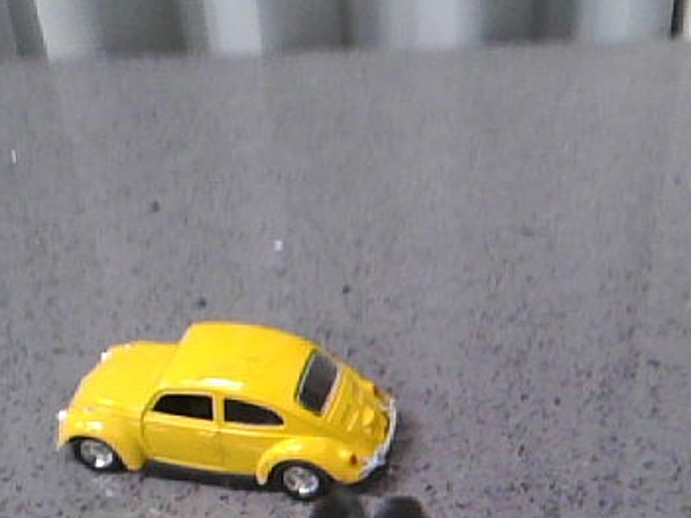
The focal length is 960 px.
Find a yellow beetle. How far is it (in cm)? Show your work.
Location: (237, 396)
Endpoints: (82, 384), (394, 428)
Span in the image = sqrt((394 - 82)^2 + (428 - 384)^2) = 315 px
True span ≈ 10.4 cm
Distance = focal length * true span / span in the image = 960 * 10.4 / 315 = 31.7 cm
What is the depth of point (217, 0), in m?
0.635
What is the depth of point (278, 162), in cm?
50.2
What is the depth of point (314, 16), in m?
0.645
